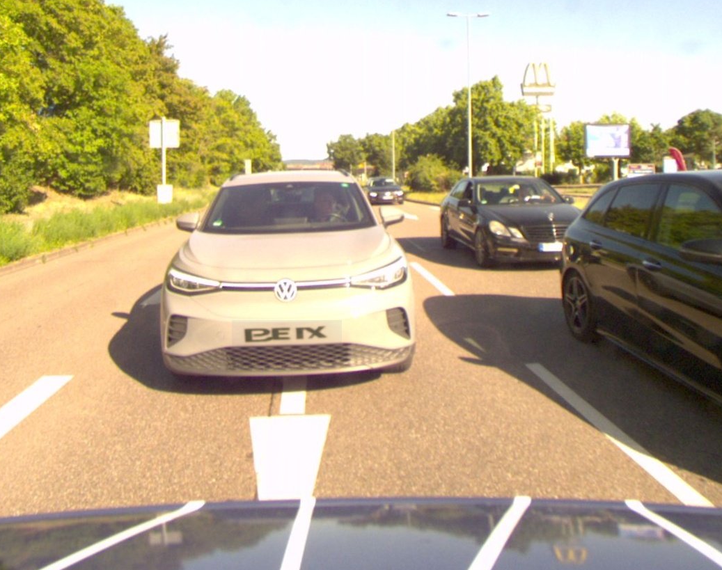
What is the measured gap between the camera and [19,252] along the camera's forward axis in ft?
36.3

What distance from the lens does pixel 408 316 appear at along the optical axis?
445 cm

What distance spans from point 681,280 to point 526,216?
6.73 meters

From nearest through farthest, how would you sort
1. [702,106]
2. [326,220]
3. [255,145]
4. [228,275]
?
[228,275] → [326,220] → [702,106] → [255,145]

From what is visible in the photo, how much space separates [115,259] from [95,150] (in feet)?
51.7

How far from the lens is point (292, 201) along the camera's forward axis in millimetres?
5730

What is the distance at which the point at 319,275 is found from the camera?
4461mm

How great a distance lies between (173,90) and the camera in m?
44.0

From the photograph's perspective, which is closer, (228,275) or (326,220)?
(228,275)

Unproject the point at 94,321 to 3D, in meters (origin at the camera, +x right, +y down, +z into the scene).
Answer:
(-3.29, 0.43, 7.65)

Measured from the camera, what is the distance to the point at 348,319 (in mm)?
4283

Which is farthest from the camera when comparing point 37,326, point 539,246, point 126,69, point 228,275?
point 126,69

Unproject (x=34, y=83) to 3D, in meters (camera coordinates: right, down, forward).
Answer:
(-11.48, -6.94, 20.39)

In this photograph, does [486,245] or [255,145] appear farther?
[255,145]

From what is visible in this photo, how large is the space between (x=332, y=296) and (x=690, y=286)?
212cm

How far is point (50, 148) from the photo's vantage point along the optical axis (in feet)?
67.6

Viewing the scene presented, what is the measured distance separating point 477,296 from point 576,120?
77.0 meters

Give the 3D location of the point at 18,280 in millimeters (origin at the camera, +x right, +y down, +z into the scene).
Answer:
(-6208, -92, 11053)

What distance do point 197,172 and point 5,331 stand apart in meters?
52.2

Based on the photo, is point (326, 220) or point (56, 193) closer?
point (326, 220)

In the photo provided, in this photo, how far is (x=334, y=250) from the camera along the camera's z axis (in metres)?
5.22

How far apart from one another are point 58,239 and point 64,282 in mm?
3194

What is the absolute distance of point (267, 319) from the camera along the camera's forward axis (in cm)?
417
